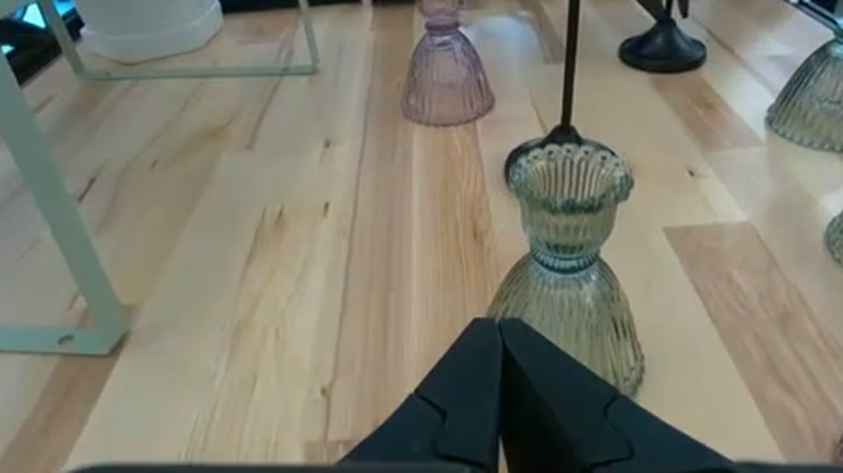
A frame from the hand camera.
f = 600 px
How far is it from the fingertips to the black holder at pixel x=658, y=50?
43.4 cm
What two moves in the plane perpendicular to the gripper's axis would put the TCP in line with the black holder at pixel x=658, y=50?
right 15.8 cm, up 4.2 cm
